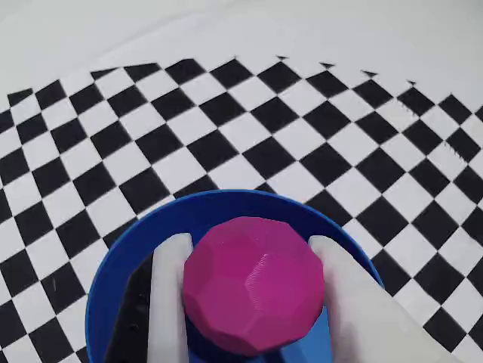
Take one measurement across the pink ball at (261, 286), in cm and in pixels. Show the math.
Physical size ≈ 3.3 cm
Edge pixels: (183, 281), (323, 291)
Size in pixels = √((323 - 183)² + (291 - 281)²) = 140 px
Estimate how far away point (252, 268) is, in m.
0.09
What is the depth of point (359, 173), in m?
0.20
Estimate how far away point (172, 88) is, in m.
0.23
